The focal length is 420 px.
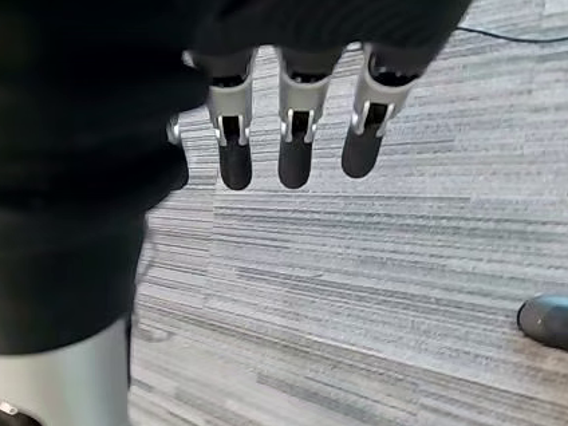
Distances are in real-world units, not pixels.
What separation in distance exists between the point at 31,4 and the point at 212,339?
2.668ft

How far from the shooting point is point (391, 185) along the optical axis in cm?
67.2

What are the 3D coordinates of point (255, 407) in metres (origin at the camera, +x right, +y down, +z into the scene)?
(-0.050, 0.355, 0.737)

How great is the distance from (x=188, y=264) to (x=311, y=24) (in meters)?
0.819

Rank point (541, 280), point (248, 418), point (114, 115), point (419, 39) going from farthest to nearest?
point (248, 418), point (541, 280), point (419, 39), point (114, 115)

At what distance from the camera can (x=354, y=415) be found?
648mm

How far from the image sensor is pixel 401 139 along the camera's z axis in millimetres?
675

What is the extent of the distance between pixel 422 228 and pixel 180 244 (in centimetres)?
47.5

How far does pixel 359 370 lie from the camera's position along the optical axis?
25.73 inches

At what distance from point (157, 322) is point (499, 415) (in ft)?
2.099

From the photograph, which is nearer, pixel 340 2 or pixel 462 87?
pixel 340 2

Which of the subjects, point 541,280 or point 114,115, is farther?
point 541,280

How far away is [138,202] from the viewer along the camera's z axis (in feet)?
0.211

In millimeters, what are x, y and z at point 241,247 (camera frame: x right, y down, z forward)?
(-80, 64, 794)

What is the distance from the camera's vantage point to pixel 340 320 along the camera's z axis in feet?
2.232

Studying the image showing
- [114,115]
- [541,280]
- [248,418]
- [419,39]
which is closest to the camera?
[114,115]

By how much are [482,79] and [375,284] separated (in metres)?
0.305

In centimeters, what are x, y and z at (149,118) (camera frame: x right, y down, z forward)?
(-2.0, -1.4, 6.1)

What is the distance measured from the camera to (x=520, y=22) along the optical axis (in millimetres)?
624

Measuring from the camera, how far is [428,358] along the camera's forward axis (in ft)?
2.004

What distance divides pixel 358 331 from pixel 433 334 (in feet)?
0.344

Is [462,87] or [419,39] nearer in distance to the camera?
[419,39]

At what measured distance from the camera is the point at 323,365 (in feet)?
2.246
